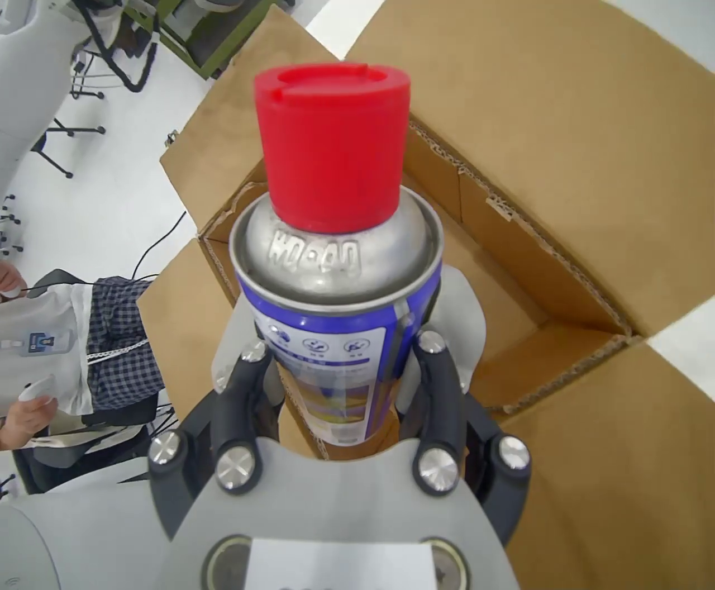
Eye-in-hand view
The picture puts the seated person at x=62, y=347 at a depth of six hundred forty millimetres.
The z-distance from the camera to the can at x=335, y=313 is sixty-three millimetres.
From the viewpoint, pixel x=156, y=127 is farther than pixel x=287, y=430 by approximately one thousand three hundred sixty millimetres.
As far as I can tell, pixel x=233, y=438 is sixty-two millimetres from the camera.
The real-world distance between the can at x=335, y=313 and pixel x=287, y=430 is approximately two hundred thirteen millimetres.
